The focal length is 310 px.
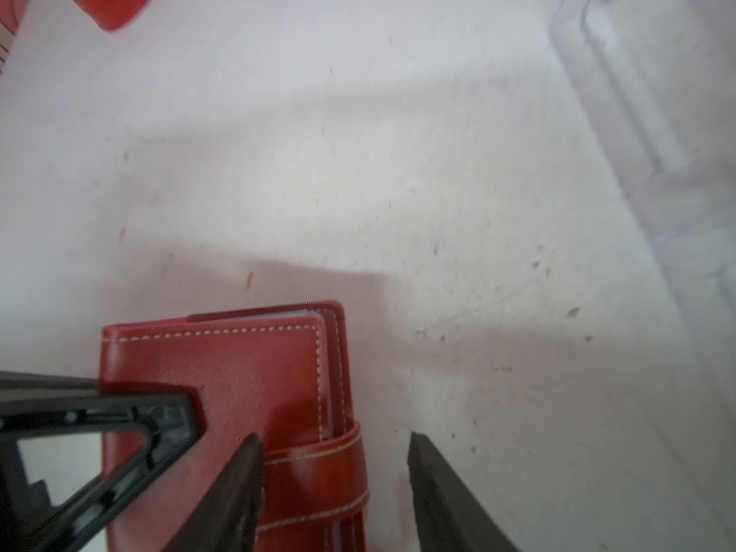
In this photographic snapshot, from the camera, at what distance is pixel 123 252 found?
198 millimetres

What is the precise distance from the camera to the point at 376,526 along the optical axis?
0.407 feet

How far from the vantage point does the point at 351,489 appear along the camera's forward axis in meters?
0.096

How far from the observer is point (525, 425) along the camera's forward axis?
0.119 m

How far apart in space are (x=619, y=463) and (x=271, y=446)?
4.47 inches

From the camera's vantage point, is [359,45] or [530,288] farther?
[359,45]

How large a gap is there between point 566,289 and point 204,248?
0.181 m

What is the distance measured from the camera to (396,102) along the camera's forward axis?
0.162m

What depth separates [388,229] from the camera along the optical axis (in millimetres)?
147

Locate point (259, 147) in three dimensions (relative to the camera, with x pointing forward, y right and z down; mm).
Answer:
(181, -67, -73)

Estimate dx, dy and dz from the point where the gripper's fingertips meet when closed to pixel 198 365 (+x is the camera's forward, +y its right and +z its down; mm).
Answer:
(2, -46, -23)

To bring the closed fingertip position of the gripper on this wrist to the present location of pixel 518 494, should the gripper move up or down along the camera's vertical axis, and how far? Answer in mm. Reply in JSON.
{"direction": "down", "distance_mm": 21}

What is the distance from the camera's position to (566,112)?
139mm

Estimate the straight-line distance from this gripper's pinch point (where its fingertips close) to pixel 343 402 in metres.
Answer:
0.015

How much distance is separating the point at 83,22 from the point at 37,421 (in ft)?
1.362

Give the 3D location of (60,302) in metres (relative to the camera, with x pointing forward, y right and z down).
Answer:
(0.208, -0.232, 0.019)

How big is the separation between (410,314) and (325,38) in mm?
165

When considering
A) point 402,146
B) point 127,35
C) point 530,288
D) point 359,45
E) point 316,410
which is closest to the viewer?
point 316,410

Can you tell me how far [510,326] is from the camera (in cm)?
12.7

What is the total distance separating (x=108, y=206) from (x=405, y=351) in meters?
0.240

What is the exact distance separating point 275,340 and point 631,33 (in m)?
0.182

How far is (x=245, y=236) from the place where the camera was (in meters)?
0.169

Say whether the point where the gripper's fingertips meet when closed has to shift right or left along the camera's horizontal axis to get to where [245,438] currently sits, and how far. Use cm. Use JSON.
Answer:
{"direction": "left", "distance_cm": 2.6}

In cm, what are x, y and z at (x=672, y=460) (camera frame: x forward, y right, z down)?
(10.8, 9.4, 5.3)

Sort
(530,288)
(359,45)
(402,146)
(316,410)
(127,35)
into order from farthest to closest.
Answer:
1. (127,35)
2. (359,45)
3. (402,146)
4. (530,288)
5. (316,410)

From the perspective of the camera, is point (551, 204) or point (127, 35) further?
point (127, 35)
